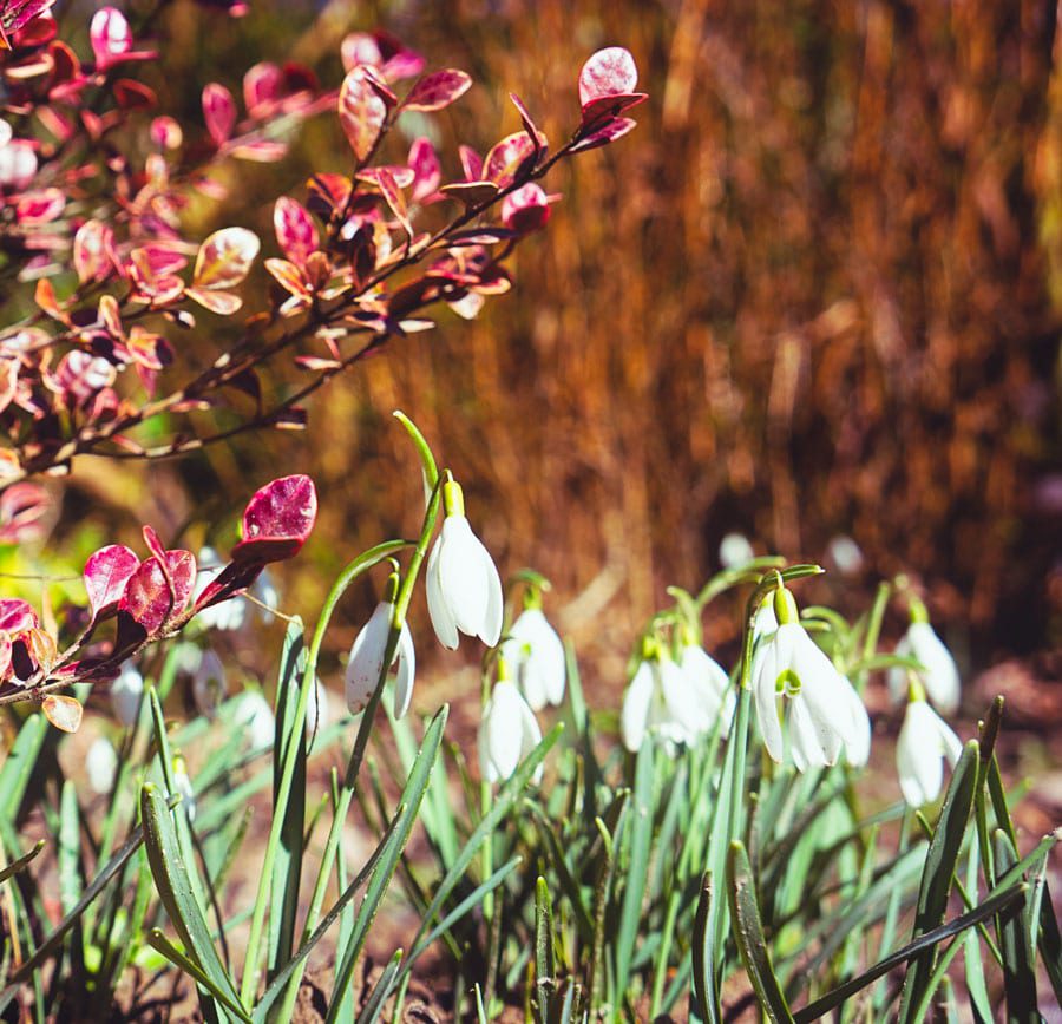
Camera-to-green leaf seen at [181, 891] range, in cm?
Answer:
about 24.7 cm
What does the reddish shrub leaf seen at [361, 111] measure across, in cm?
Answer:
about 0.9 cm
How wide does the blade of green foliage seen at [292, 803] measure, in cm?
Answer:
about 0.5 cm
What's the physical length of the blade of green foliage seen at [292, 803], in cm?
Answer:
about 6.4 cm
width of the green leaf seen at [181, 891], in cm?
Answer:
about 0.6 cm
